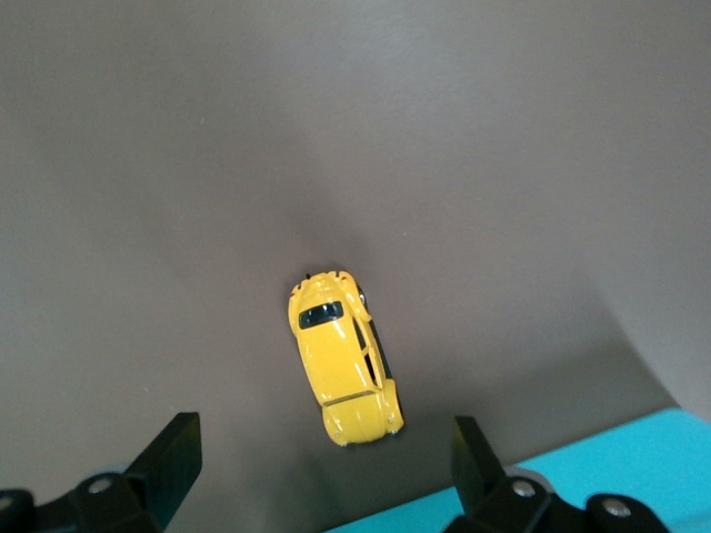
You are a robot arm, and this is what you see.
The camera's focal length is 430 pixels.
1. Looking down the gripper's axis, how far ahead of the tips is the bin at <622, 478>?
Estimated 3.9 centimetres.
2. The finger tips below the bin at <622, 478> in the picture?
No.
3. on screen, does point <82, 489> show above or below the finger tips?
In the photo, point <82, 489> is below the finger tips.
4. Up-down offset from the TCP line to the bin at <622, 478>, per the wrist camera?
4.9 centimetres down relative to the gripper axis.
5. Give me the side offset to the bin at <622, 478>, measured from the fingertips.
Should be 14.1 centimetres to the right.
